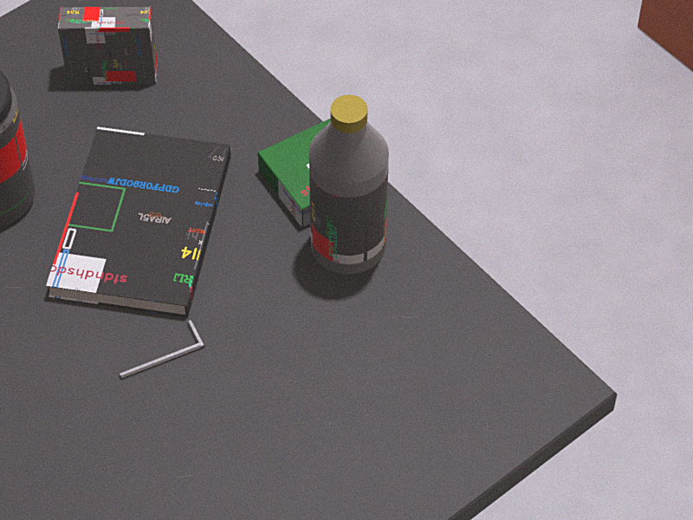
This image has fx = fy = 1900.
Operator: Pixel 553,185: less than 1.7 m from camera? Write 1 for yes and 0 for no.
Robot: 0
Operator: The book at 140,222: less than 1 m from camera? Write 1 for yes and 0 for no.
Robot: 0
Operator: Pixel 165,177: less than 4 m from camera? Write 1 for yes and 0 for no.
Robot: 1
